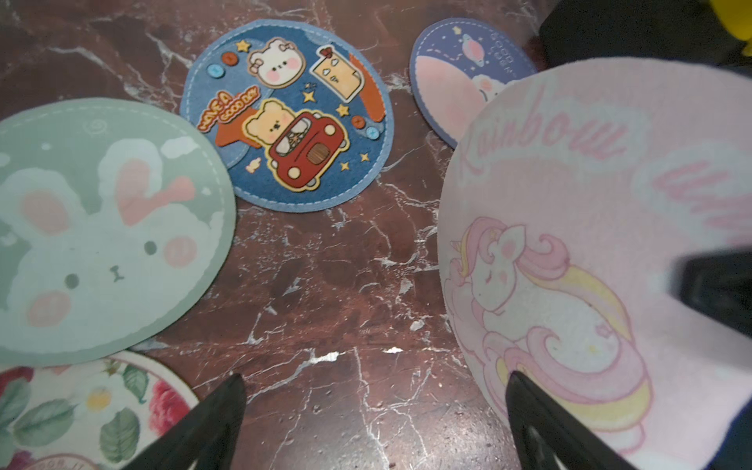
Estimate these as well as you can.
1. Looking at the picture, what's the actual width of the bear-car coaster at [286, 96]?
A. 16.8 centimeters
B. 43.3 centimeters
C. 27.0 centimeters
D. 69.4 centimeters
A. 16.8 centimeters
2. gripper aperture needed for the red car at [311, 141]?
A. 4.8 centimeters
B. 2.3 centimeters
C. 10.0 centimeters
A. 4.8 centimeters
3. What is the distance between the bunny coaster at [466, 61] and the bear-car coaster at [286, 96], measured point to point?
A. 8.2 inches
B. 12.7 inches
A. 8.2 inches
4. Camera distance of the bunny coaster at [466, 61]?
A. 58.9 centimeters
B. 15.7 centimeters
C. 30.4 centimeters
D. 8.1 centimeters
C. 30.4 centimeters
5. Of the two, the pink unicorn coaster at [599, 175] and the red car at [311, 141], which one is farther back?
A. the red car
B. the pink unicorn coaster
A. the red car
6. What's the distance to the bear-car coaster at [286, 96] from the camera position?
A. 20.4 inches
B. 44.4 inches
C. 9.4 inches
C. 9.4 inches
